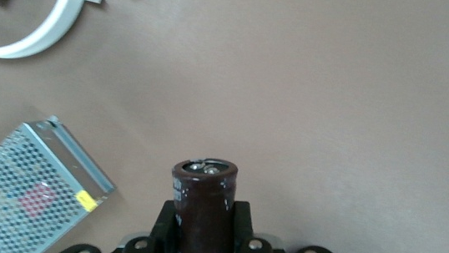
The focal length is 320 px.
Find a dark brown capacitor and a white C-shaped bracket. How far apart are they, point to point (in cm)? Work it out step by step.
Dark brown capacitor: pixel (204, 182), depth ≈ 12.9 cm
White C-shaped bracket: pixel (59, 21), depth ≈ 30.2 cm
Difference in the image plane ≈ 18.5 cm
Depth difference = 30.2 − 12.9 = 17.3 cm
Total distance = √(difference in the image plane² + depth difference²) = √(18.5² + 17.3²) = 25.3 cm
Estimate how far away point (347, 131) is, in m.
0.316
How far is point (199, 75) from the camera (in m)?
0.318
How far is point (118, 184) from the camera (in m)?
0.327
